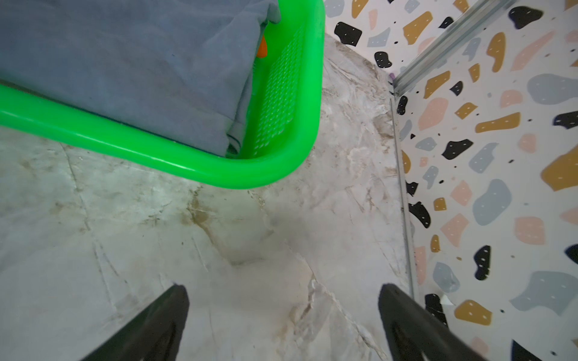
The side offset from the fingertips to the green basket @ x=287, y=74 works out to 0.1 cm right.
The remaining forward travel before the fingers are even with the green basket @ x=287, y=74 is 17.3 cm.
